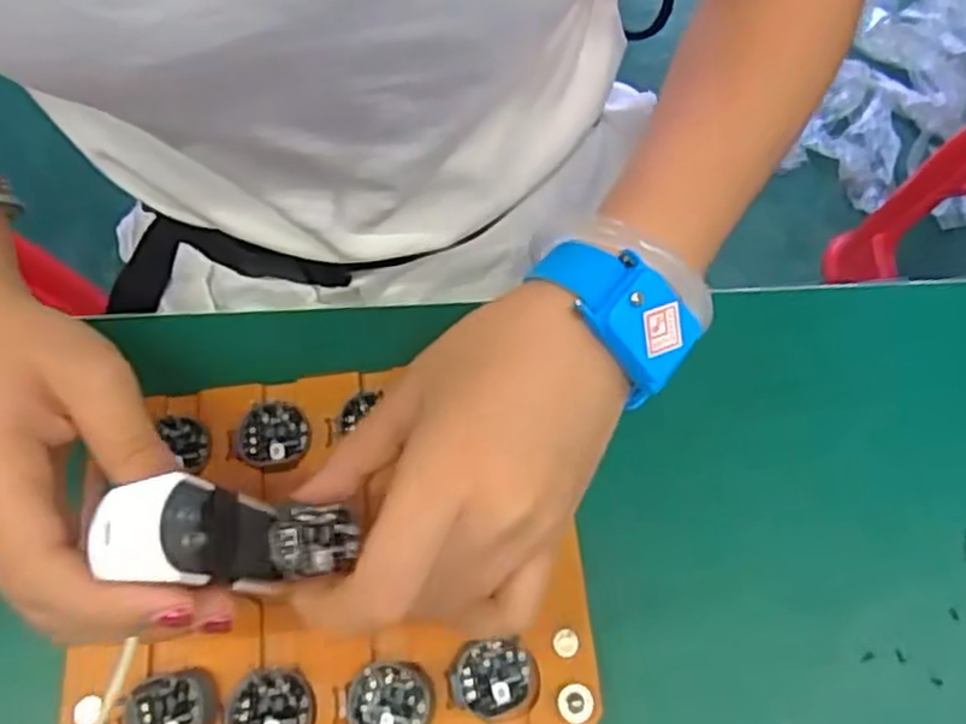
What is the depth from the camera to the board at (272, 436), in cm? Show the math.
Edges: (234, 436), (311, 436)
Real size across the view: about 3.1 cm
Size in the image = 311 - 234 = 77 px
Focal length: about 830 px
Depth = focal length * real size / size in the image = 830 * 3.1 / 77 = 33.4 cm
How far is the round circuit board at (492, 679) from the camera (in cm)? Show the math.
Edges: (448, 679), (537, 679)
Real size across the view: about 3.2 cm
Size in the image = 537 - 448 = 89 px
Depth = focal length * real size / size in the image = 830 * 3.2 / 89 = 29.8 cm
